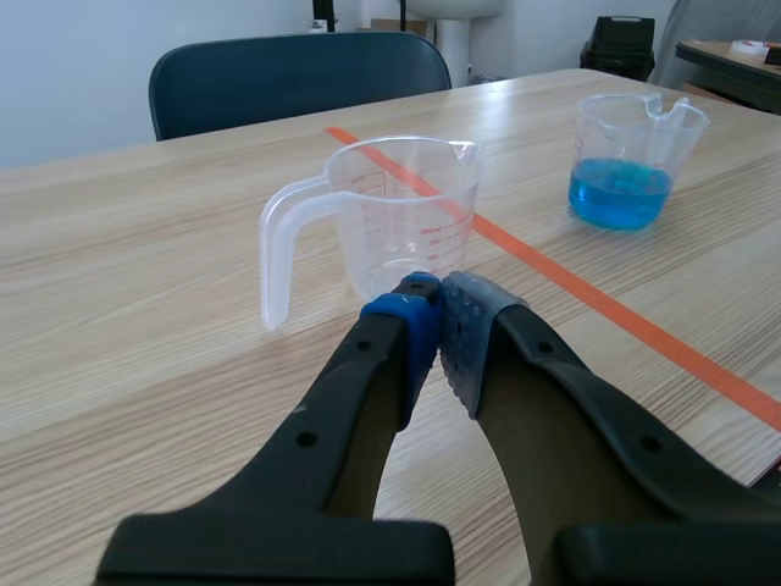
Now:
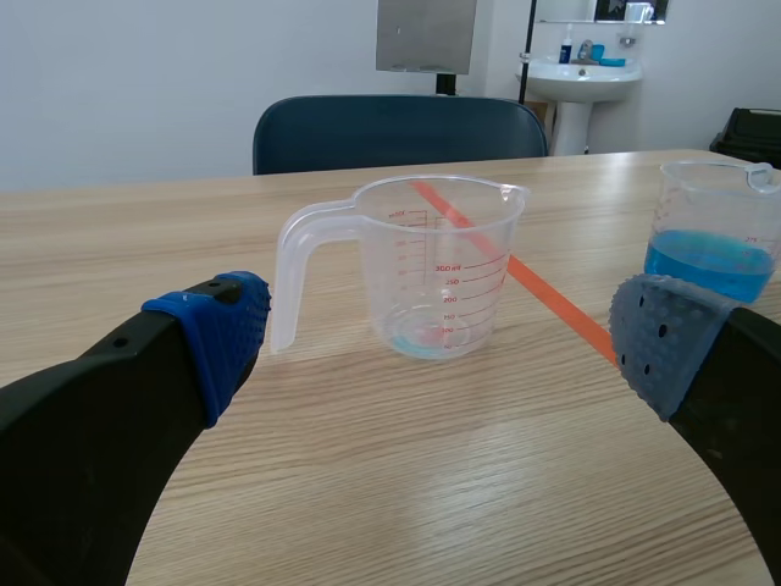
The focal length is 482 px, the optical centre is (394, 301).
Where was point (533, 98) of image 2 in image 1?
[413, 17]
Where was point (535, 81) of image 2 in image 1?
[414, 1]
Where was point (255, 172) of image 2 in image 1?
[160, 137]
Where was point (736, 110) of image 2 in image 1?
[600, 19]
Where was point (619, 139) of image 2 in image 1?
[498, 54]
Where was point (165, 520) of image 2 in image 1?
hidden
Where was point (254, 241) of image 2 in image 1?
[195, 217]
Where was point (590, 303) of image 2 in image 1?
[531, 235]
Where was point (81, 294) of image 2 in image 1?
[32, 305]
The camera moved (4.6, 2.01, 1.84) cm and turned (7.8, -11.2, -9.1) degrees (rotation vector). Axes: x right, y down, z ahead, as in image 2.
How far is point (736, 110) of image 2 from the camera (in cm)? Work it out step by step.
Match in image 1: (600, 19)
Lens distortion: small
Without the rotation = (600, 19) rotated by (-7.8, 11.2, 9.1) degrees = (745, 119)
Parallax in x = 745 - 736 = 9 px, too small to triangulate
Depth ≈ 196.8 cm
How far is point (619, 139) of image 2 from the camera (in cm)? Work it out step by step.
Match in image 1: (498, 54)
Lens distortion: small
Without the rotation = (498, 54) rotated by (-7.8, 11.2, 9.1) degrees = (627, 145)
Parallax in x = 627 - 619 = 8 px, too small to triangulate
Depth ≈ 224.9 cm
